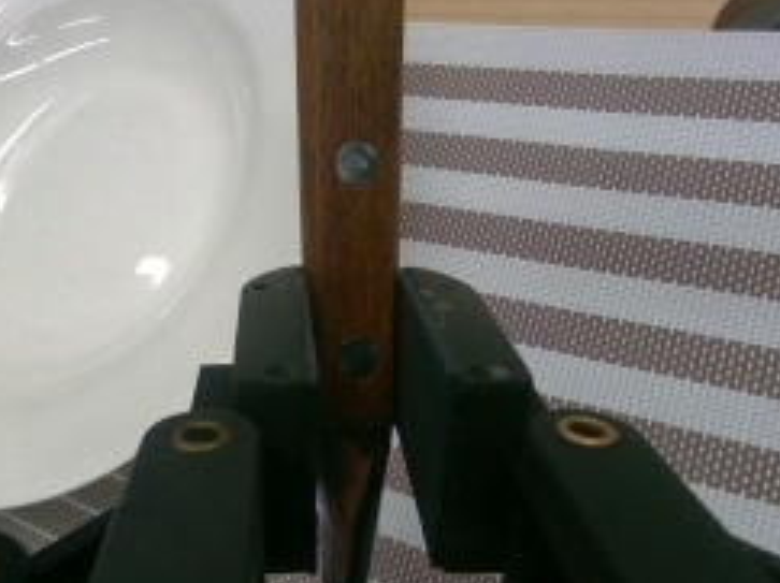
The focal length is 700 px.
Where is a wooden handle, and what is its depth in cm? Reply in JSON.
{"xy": [340, 156], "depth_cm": 8.7}
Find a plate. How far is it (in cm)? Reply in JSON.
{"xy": [59, 207], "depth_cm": 24.9}
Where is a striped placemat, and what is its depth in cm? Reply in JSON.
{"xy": [697, 194], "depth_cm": 17.1}
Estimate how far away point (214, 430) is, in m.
0.072
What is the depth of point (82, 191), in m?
0.247
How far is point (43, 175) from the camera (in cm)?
25.7
